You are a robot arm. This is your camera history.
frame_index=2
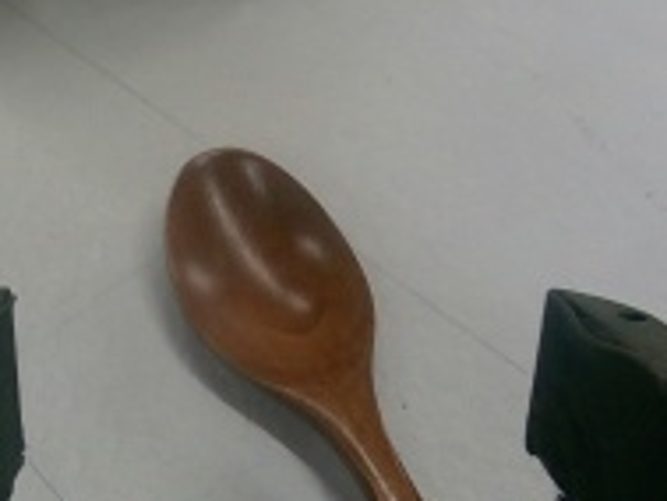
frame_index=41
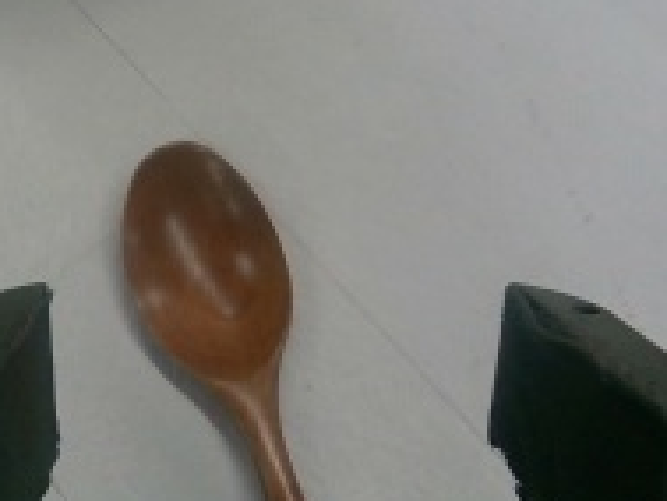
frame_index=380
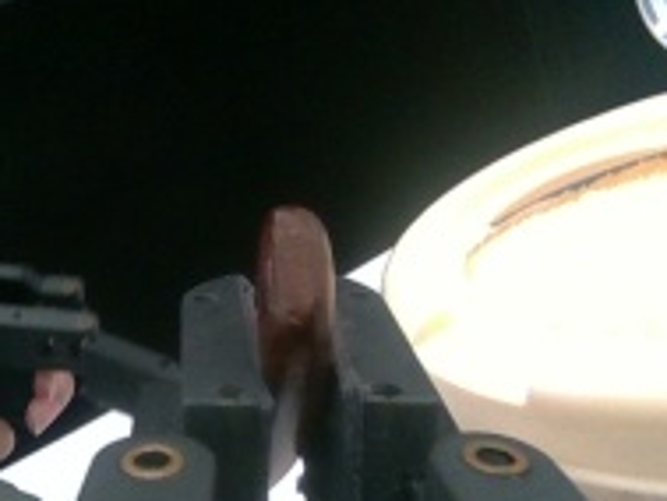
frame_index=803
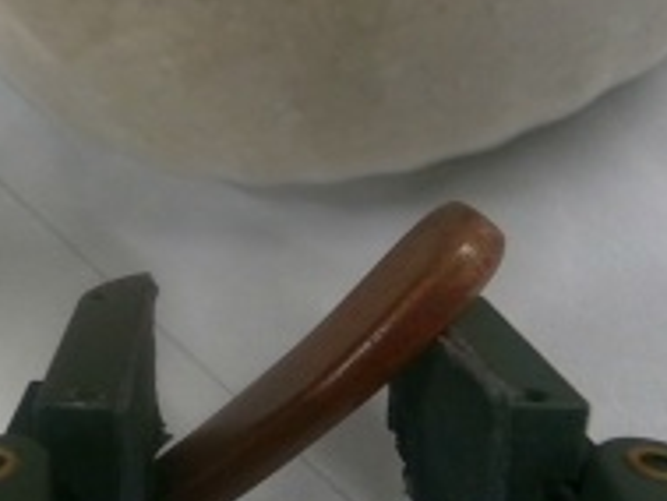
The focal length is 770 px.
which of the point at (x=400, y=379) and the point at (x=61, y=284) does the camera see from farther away the point at (x=61, y=284)
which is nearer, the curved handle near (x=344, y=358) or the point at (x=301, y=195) the curved handle near (x=344, y=358)
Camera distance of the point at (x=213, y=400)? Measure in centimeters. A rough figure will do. around 14 cm
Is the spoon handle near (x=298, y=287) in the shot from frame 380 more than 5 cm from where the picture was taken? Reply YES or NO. YES
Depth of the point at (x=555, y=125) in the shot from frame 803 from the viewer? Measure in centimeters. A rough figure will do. around 15 cm
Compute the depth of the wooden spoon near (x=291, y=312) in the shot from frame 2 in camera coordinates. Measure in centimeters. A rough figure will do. around 16 cm
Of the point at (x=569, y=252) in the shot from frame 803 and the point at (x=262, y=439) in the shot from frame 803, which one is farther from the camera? the point at (x=569, y=252) in the shot from frame 803
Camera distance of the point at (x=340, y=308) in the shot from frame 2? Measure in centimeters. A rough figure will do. around 16 cm
